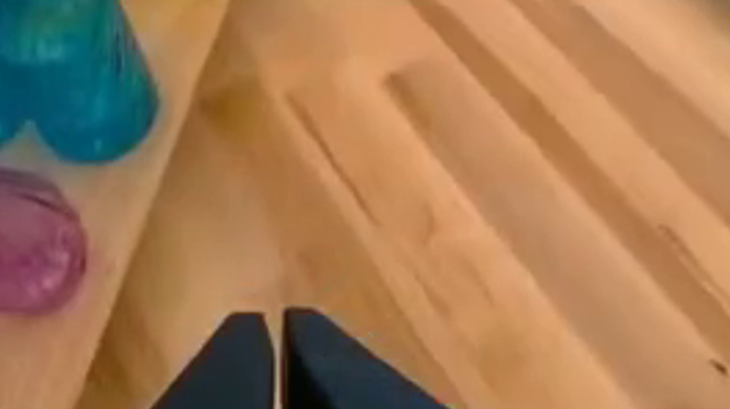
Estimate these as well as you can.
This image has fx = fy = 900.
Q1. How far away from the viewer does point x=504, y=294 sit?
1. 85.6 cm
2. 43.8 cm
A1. 2. 43.8 cm

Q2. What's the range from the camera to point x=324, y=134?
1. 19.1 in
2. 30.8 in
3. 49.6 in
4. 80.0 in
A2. 1. 19.1 in

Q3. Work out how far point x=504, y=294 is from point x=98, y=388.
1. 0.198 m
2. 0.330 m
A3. 1. 0.198 m

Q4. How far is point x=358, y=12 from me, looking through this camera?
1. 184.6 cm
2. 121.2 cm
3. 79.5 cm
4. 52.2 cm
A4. 4. 52.2 cm

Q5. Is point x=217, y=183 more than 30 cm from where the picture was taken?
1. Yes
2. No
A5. 1. Yes

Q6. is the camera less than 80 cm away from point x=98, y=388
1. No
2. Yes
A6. 2. Yes

